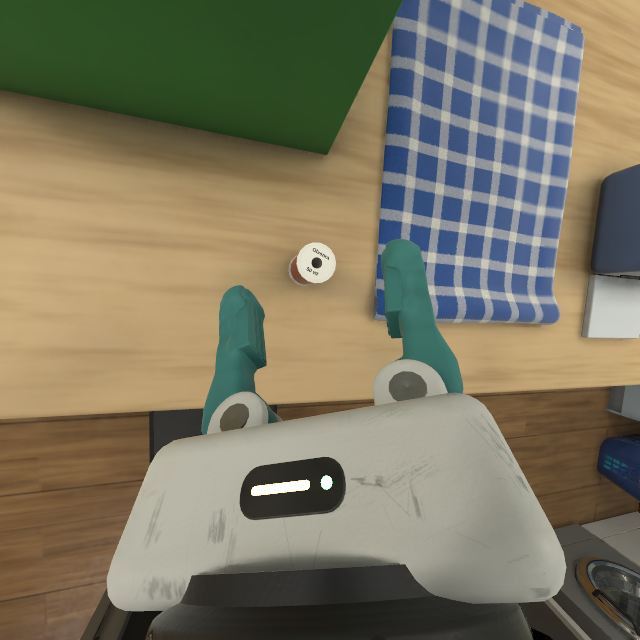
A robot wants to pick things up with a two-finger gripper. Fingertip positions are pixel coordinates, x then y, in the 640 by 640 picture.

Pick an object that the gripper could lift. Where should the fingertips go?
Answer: [[293, 239], [322, 293]]

